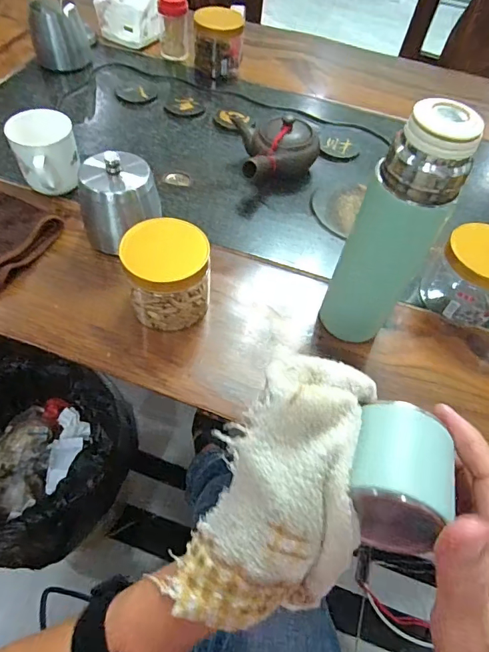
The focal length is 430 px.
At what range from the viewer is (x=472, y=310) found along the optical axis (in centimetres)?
45.8

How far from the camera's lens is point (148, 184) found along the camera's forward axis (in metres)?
0.461

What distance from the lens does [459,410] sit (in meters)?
0.425

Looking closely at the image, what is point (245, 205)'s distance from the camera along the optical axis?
1.882 ft

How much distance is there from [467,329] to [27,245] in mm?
499

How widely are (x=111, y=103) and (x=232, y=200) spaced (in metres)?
0.285

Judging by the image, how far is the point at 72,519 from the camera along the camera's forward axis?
0.667 meters

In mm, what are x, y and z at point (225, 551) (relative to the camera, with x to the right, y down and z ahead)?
(-10, 118, 227)

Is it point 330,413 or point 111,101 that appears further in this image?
point 111,101

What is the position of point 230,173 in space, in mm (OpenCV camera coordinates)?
(-20, -218, 618)

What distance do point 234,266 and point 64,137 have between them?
0.822 ft

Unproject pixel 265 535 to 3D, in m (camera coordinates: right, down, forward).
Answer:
(0.011, 0.105, 0.217)

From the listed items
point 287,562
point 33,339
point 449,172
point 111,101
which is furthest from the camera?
point 111,101

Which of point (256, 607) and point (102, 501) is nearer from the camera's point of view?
point (256, 607)

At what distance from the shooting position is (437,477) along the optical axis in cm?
23.4

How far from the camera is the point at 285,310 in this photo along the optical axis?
0.478m

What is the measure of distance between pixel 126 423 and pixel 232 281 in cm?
41.2

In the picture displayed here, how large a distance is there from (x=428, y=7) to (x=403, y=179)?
1231 mm

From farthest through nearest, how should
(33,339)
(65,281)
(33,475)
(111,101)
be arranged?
(33,475), (111,101), (65,281), (33,339)

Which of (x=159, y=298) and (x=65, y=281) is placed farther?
(x=65, y=281)

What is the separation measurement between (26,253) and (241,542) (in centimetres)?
39.8

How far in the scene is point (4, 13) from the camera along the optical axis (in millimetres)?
803

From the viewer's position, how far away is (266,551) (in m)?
0.217
